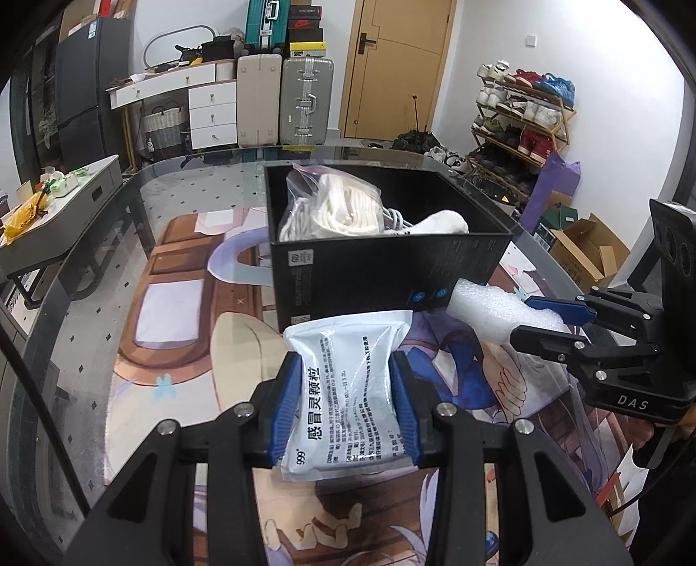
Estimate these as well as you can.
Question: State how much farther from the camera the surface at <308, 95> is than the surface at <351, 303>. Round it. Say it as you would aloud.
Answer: Fifty inches.

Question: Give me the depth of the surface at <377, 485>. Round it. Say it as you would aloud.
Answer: Four inches.

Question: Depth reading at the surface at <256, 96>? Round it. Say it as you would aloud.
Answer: Fifty-four inches.

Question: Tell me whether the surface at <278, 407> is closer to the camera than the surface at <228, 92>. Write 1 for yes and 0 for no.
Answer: 1

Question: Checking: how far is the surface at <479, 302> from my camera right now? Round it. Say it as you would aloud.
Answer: Six inches.

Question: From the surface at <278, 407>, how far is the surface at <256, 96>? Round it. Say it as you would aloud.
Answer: Seventy-seven inches.

